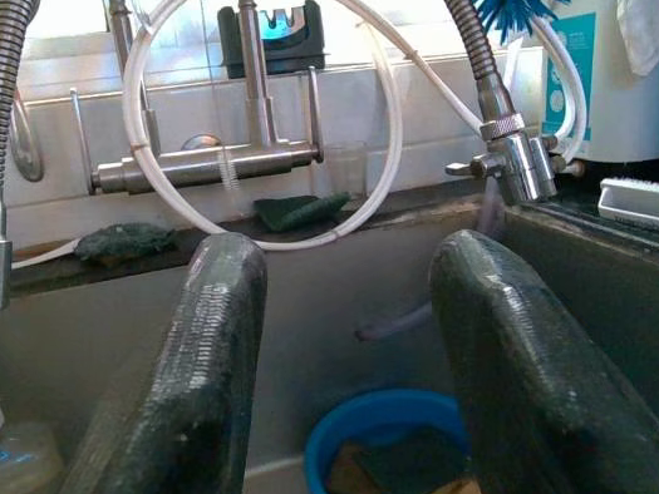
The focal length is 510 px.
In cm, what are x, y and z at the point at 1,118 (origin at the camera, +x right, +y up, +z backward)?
(-15.5, 6.1, -22.7)

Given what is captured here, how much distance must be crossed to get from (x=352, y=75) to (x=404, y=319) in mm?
227

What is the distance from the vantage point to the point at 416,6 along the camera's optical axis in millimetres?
480

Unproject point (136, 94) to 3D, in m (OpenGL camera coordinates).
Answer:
(-0.141, 0.112, -0.355)

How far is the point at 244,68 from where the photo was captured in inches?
16.28

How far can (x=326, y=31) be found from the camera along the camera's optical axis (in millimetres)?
439

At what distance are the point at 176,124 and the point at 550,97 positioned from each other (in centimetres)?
33.1

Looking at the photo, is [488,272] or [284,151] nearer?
[488,272]

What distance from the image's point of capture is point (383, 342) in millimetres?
462

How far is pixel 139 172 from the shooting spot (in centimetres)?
36.8

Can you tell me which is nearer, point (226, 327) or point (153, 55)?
point (226, 327)

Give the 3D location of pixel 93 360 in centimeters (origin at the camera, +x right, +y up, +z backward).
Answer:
(-18.2, -8.7, -37.9)

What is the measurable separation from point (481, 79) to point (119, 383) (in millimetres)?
269

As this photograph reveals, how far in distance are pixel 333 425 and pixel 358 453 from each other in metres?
0.032

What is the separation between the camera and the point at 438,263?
0.328 feet

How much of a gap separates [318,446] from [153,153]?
274 millimetres

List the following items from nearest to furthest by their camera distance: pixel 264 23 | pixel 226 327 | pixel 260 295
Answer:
pixel 226 327, pixel 260 295, pixel 264 23

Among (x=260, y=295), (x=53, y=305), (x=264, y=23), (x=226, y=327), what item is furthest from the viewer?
(x=264, y=23)

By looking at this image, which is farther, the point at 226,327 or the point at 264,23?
the point at 264,23

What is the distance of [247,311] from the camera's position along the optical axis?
7.8 centimetres

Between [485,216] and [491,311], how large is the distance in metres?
0.391

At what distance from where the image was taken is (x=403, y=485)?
405mm

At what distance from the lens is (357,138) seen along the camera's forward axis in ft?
1.505
